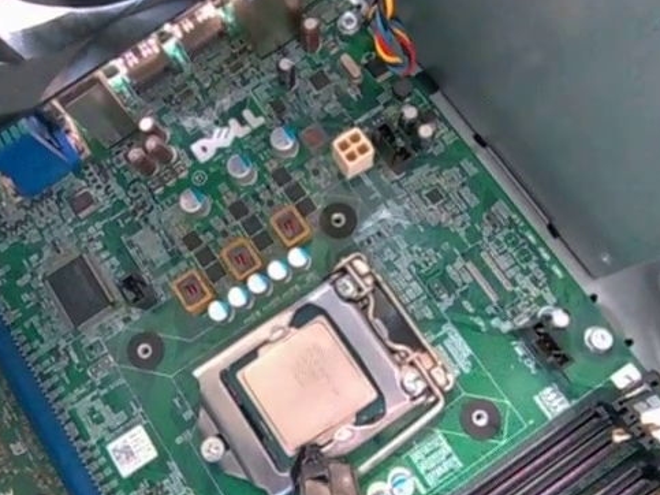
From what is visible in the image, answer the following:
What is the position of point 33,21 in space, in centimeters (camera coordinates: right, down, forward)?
(-7.4, -5.6, 13.0)

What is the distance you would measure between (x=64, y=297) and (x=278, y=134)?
0.293ft

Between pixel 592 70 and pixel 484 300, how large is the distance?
75mm

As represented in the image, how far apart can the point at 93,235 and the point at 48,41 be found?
6.9 centimetres

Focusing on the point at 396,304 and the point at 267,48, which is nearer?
the point at 396,304

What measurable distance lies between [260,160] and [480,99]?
7.5 cm

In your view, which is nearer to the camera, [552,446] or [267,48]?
[552,446]

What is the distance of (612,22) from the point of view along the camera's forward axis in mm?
117

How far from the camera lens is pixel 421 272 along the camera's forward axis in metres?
0.177

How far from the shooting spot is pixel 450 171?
7.28 inches

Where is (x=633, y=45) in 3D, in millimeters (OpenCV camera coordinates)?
(62, -41, 116)

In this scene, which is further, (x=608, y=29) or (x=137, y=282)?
(x=137, y=282)

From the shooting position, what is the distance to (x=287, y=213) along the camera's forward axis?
0.572ft

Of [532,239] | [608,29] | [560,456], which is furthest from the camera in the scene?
[532,239]

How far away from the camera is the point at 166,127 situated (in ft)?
0.617

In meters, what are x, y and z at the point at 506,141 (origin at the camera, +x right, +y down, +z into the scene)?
(0.058, -0.035, 0.183)

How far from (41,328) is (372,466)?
4.60 inches

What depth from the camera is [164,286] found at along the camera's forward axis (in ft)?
0.579

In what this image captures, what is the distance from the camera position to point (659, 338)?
7.17 inches

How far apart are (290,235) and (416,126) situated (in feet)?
0.178

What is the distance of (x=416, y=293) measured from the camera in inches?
6.93

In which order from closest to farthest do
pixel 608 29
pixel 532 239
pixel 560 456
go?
pixel 608 29, pixel 560 456, pixel 532 239

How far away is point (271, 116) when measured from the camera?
7.43 inches
